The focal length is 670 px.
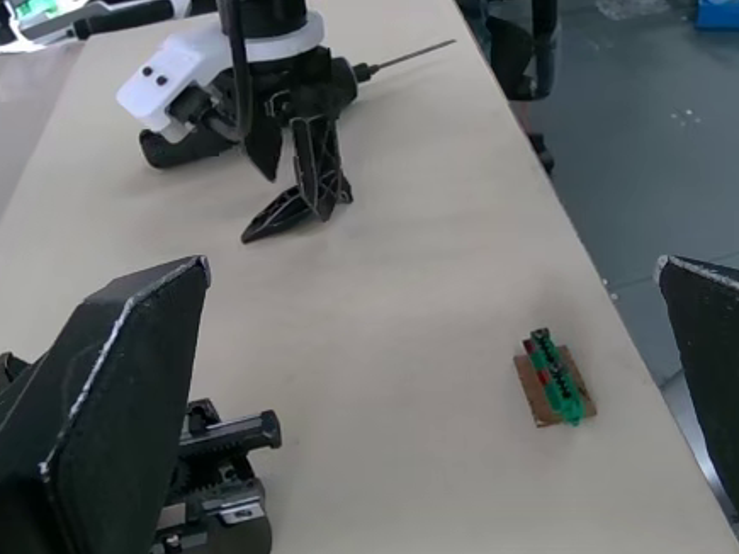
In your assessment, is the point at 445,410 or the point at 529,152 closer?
the point at 445,410

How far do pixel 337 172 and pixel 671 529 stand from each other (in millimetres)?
269

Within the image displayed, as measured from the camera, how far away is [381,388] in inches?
13.45

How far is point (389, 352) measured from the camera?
356mm

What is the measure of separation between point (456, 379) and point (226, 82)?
0.695ft

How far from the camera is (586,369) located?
329mm

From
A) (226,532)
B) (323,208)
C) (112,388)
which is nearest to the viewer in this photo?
(112,388)

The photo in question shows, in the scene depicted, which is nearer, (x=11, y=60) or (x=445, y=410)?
(x=445, y=410)

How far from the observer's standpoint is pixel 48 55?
72.0 centimetres

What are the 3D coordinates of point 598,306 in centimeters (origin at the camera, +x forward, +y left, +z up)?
(35.3, -12.0, -1.5)

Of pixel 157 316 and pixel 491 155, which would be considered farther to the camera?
pixel 491 155

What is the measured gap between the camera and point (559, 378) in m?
0.312

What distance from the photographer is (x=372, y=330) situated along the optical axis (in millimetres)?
369

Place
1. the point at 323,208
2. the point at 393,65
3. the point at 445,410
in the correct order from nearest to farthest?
1. the point at 445,410
2. the point at 323,208
3. the point at 393,65

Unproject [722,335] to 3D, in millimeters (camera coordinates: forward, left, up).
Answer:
(84, -44, -7)

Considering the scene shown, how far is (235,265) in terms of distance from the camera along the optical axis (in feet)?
1.379

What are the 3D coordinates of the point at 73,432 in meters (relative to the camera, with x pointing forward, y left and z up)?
(0.063, 0.027, -0.014)

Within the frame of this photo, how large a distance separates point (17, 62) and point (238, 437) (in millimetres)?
648

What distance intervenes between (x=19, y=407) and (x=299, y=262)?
350 millimetres

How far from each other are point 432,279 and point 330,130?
110 millimetres

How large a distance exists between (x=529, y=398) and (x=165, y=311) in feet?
0.856

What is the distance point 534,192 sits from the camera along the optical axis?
0.425 metres

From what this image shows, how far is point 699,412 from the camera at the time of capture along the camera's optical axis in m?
0.091
